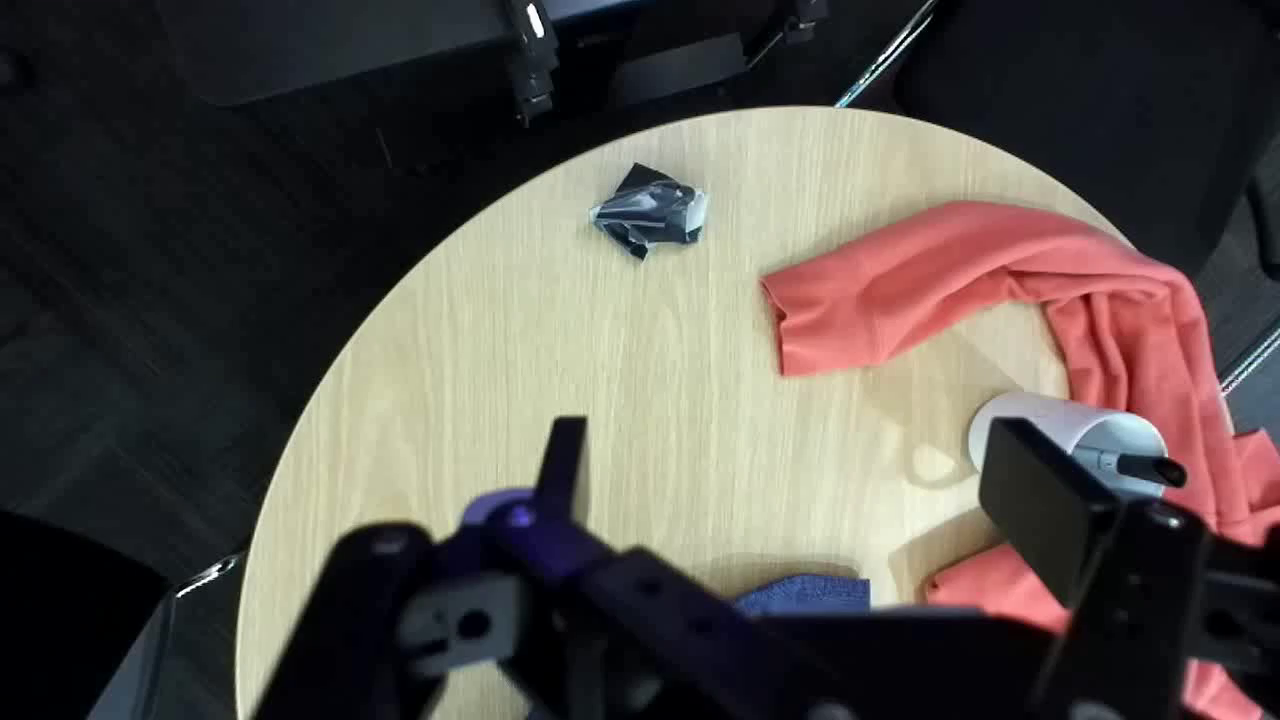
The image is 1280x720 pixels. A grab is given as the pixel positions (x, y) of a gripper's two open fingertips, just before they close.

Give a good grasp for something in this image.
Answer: [[598, 190], [702, 245]]

